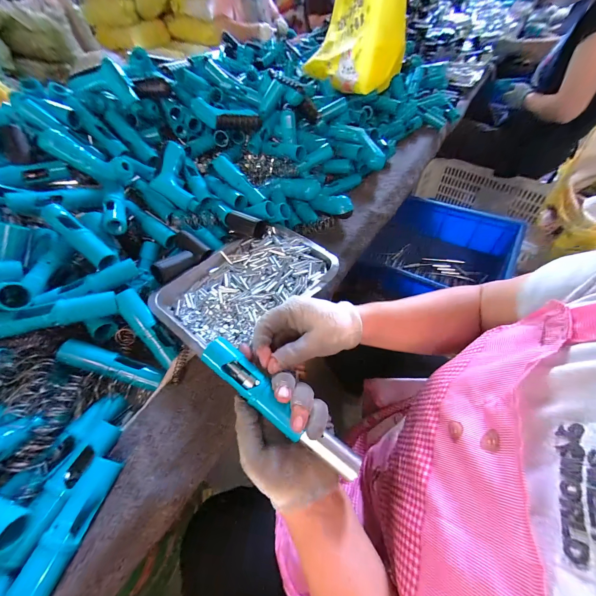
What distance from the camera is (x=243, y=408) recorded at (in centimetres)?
24.5

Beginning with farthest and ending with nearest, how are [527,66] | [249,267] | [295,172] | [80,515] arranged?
1. [527,66]
2. [295,172]
3. [249,267]
4. [80,515]

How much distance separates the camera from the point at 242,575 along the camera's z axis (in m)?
0.404

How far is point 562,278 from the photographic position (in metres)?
0.236

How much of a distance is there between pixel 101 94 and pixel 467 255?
1.030 meters

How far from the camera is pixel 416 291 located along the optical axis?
29.49 inches

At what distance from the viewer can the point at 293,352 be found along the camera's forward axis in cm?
25.5

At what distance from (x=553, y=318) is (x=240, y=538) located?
53.9 cm

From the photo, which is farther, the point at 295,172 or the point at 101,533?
the point at 295,172

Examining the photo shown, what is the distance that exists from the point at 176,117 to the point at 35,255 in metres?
0.405

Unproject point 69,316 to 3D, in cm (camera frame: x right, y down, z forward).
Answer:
(-27.7, 2.3, 32.5)

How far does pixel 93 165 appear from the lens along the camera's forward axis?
463 mm

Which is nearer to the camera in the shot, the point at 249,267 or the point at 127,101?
the point at 249,267

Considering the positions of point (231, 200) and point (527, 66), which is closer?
point (231, 200)

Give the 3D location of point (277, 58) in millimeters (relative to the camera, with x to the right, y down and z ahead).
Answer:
(-89, -1020, 1141)

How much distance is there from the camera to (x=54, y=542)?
232mm

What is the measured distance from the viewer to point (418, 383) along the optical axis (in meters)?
0.477

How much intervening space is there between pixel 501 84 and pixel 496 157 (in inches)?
10.91

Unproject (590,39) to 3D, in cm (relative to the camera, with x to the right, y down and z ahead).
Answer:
(89.9, -79.6, 82.4)

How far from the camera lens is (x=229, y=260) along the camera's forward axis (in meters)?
0.446

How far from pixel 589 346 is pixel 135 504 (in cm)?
40.3

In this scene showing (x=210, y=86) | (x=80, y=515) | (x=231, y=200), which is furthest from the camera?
(x=210, y=86)

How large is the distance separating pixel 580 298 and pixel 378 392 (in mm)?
365
